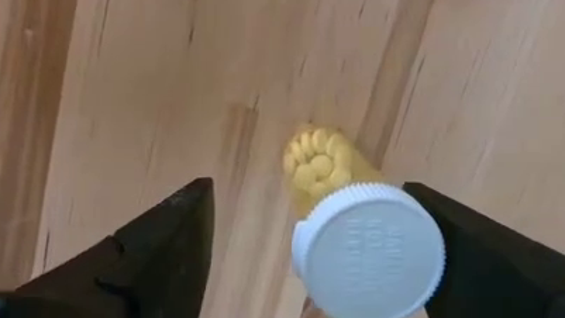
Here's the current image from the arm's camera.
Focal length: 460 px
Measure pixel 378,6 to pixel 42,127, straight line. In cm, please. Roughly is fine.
Around 11cm.
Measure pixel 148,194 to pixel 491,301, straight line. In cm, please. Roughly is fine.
Around 10cm.
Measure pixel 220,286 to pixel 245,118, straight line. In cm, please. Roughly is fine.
Around 6cm.
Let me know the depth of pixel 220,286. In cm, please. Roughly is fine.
Around 16cm.
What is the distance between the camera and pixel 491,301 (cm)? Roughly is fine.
Around 7cm.
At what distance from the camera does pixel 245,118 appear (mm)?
Around 140mm.
